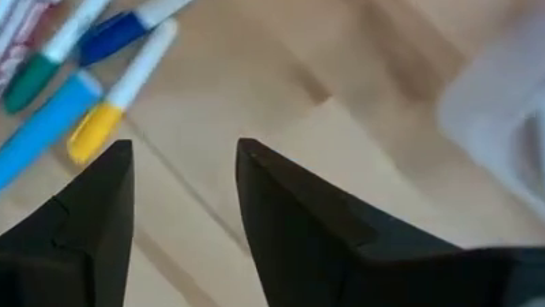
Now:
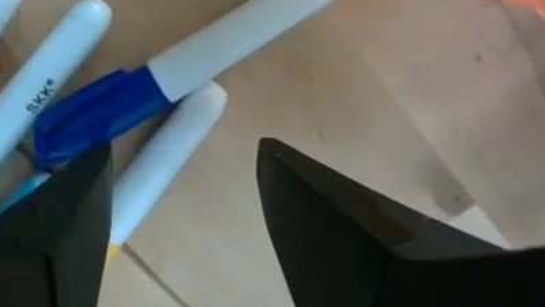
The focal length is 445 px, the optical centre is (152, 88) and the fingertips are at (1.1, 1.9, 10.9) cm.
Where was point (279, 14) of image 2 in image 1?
out of view
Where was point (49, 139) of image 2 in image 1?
[87, 48]
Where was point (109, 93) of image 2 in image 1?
[116, 23]
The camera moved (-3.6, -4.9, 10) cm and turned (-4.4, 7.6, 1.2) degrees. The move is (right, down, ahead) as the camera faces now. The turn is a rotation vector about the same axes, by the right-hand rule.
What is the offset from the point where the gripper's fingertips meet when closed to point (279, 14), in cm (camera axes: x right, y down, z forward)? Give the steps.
Match in image 1: out of view, so can't triangulate
Estimated depth ~ 11.1 cm
Right of the camera = (x - centre x) * depth / focal length = (279 - 152) * 11.1 / 445 = 3.2 cm
Down from the camera = (y - centre y) * depth / focal length = (14 - 88) * 11.1 / 445 = -1.8 cm
From the fingertips = (right, down, depth) - fingertips = (3.2, -1.8, 11.1) - (1.1, 1.9, 10.9) = (2.1, -3.7, 0.2) cm
Between the fingers? no
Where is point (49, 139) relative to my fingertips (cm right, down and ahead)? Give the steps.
Match in image 1: (87, 48)
Lens distortion: small
Without the rotation = (87, 48) rotated by (4.4, -7.6, -1.2) degrees = (23, 14)
Disparity in y = 14 - 139 = -125 px
Pixels from centre = 14 - 88 = -74 px
Depth = (focal length * move down - pixels from centre * move ahead) / disparity = (445 * (-4.9) - (-74) * 10) / (-125) = (-2180.5 - (-740)) / (-125) = -1440.5 / (-125) = 11.5 cm
Right of the camera = (x - centre x) * depth / focal length = (49 - 152) * 11.5 / 445 = -2.7 cm
Down from the camera = (y - centre y) * depth / focal length = (139 - 88) * 11.5 / 445 = 1.3 cm
From the fingertips = (right, down, depth) - fingertips = (-2.7, 1.3, 11.5) - (1.1, 1.9, 10.9) = (-3.8, -0.6, 0.6) cm
Between the fingers? maybe
